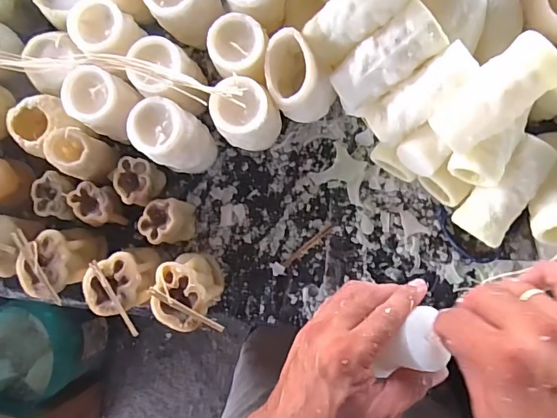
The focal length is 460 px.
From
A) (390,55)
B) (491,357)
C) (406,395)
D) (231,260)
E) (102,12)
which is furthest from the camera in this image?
(231,260)

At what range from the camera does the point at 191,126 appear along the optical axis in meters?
0.484

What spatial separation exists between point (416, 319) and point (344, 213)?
230mm

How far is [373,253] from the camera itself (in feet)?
1.736

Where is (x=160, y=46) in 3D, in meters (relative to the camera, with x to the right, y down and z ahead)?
(-0.121, -0.167, 0.471)

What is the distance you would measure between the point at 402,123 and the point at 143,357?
1.066 m

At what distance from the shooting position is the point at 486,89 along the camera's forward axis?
0.386 metres

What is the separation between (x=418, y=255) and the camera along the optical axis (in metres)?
0.517

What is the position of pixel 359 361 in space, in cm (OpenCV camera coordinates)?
(5.2, 9.8, 29.4)

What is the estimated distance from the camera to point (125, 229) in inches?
22.42

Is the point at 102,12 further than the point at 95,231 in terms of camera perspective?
No

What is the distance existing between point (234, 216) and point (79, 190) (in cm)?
17.7

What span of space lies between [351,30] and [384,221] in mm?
215

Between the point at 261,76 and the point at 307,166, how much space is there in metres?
0.135

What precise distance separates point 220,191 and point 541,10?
1.292 ft

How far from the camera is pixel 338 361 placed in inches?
11.59

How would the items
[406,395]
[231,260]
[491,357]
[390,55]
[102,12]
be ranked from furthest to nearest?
[231,260] → [102,12] → [390,55] → [406,395] → [491,357]

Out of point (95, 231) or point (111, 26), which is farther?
point (95, 231)

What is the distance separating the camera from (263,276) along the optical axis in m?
0.544

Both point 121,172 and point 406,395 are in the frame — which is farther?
point 121,172

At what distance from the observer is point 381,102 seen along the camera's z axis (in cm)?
45.9

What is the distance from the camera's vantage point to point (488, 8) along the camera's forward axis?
45.0 cm

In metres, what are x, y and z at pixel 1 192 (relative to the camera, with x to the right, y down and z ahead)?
(-0.316, -0.019, 0.536)
